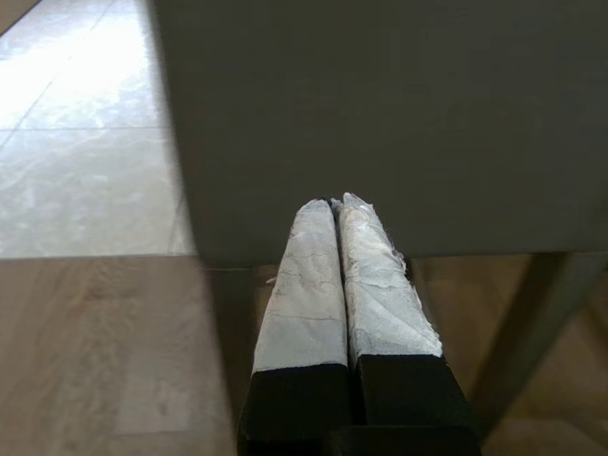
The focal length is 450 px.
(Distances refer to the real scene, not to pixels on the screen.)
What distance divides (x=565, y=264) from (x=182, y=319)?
76.6 centimetres

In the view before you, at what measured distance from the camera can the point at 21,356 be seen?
34.54 inches

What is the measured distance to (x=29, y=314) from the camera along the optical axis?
951 mm

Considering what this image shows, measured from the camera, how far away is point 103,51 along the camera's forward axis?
195.7 cm

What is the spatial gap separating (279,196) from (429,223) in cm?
11.9

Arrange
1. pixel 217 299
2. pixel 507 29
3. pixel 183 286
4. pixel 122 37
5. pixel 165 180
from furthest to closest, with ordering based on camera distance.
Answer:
pixel 122 37
pixel 165 180
pixel 183 286
pixel 217 299
pixel 507 29

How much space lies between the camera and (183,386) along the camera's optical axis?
0.850m

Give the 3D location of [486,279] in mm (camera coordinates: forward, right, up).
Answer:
(1079, 439, -123)

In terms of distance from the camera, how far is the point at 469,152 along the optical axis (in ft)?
0.985

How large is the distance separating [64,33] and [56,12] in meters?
0.332

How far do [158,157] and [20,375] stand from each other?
2.460ft

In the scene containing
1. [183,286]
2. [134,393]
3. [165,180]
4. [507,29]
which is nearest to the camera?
[507,29]

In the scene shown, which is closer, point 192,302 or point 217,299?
point 217,299

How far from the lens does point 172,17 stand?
0.224 m

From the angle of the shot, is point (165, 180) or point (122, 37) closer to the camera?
point (165, 180)

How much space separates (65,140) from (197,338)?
921 mm

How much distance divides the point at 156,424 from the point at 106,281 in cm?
38.1

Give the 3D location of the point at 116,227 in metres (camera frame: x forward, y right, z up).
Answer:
(1.154, -0.493, 0.001)

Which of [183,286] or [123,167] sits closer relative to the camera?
[183,286]

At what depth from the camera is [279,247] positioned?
0.350m

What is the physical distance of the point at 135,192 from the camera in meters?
1.260

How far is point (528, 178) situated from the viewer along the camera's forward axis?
0.322 m

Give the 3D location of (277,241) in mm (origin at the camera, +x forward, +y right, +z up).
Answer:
(345, -21, -10)
